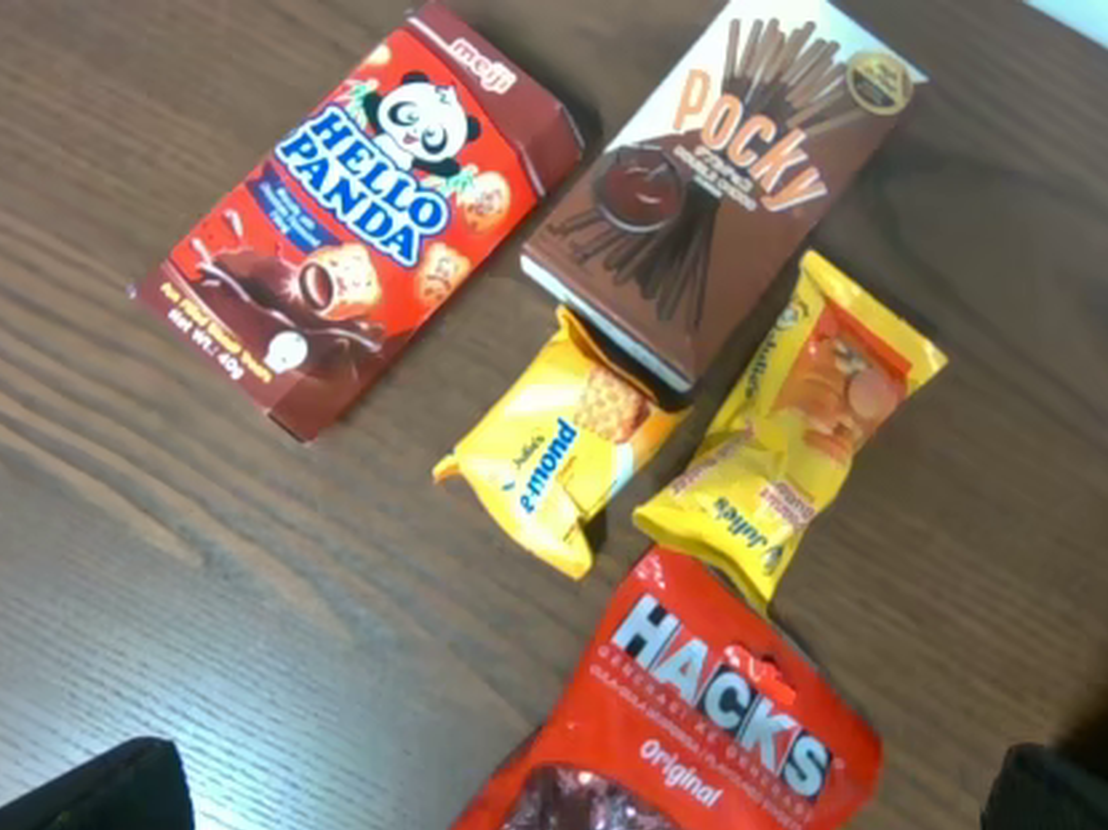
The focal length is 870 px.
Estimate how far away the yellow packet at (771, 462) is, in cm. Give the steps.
Real size ≈ 11.2 cm
Opposite edges: (708, 558), (878, 303)
Size in the image = √((878 − 708)² + (558 − 303)²) = 306 px
Depth = focal length × real size ÷ size in the image = 870 × 11.2 ÷ 306 = 31.8 cm
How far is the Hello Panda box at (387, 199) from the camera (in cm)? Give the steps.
Real size ≈ 13.7 cm
Opposite edges: (219, 367), (516, 71)
Size in the image = √((516 − 219)² + (367 − 71)²) = 419 px
Depth = focal length × real size ÷ size in the image = 870 × 13.7 ÷ 419 = 28.4 cm
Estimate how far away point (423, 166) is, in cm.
28.1
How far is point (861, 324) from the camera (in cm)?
31.1
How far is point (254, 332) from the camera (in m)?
0.270
